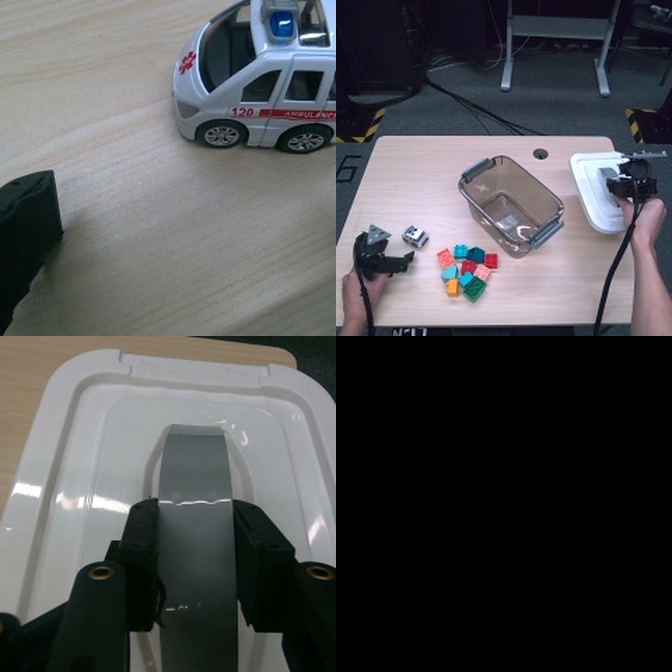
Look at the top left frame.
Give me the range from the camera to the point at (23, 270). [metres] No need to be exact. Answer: 0.07 metres
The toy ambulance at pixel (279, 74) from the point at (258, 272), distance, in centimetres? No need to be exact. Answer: 6 centimetres
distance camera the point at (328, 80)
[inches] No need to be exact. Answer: 3 inches
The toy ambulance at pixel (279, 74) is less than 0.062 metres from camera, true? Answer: No
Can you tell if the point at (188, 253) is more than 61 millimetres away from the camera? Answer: Yes
